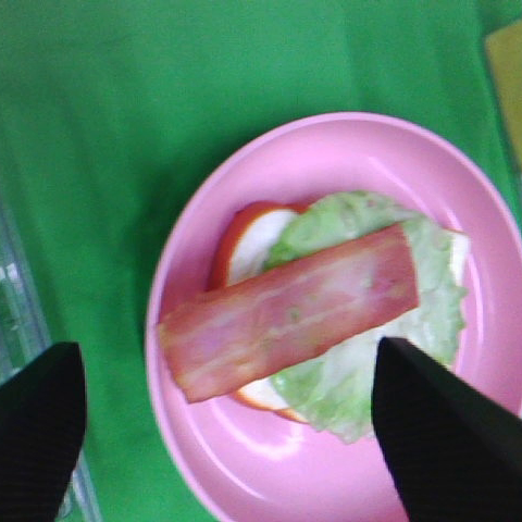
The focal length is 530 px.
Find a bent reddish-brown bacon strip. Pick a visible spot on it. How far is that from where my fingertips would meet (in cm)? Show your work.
Where the fingertips would meet: pixel (227, 378), depth ~ 12.1 cm
Bent reddish-brown bacon strip: pixel (245, 331), depth ~ 22.1 cm
Ahead = object depth - fingertip depth = 22.1 - 12.1 = 10.0 cm
Right of the fingertips ~ 0.7 cm
Down from the fingertips ~ 0.7 cm
Distance = sqrt(ahead**2 + right**2 + down**2) = sqrt(10.0**2 + 0.7**2 + 0.7**2) = 10.0 cm
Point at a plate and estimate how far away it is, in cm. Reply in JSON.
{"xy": [255, 464], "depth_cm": 25.1}
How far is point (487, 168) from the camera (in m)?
0.317
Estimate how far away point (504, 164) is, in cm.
32.2
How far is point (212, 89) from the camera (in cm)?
25.3
